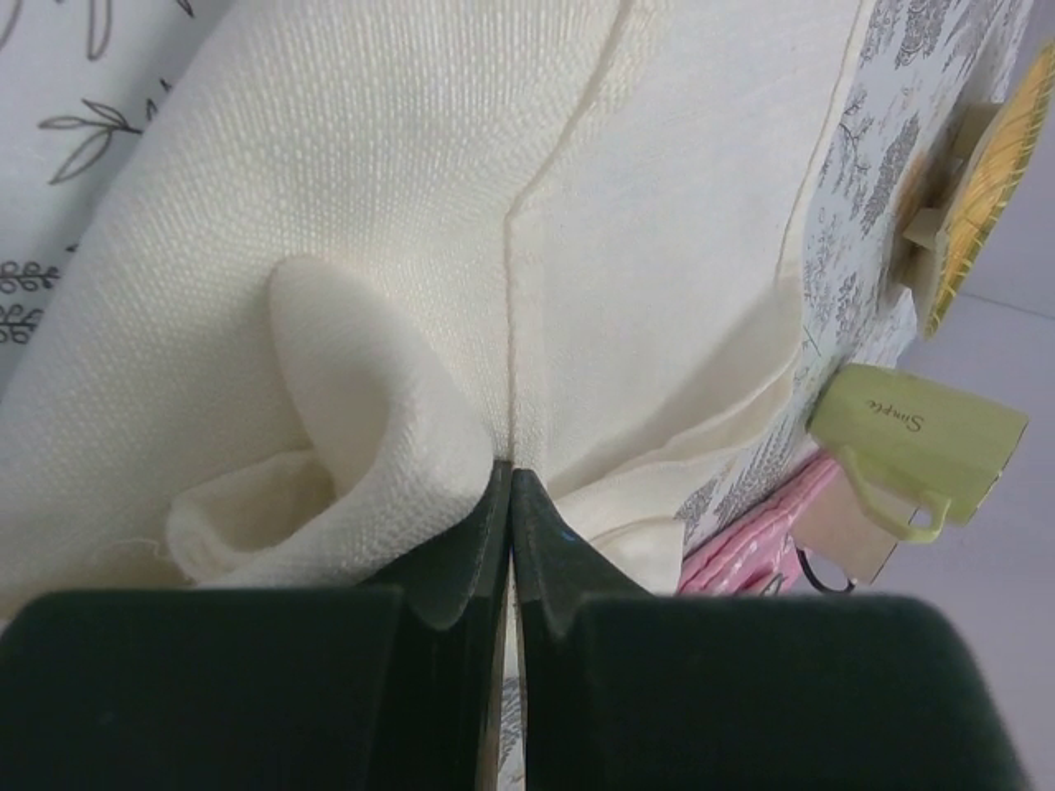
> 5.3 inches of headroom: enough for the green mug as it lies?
yes
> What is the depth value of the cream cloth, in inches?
3.9 inches
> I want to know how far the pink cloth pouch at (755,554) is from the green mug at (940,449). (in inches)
5.1 inches
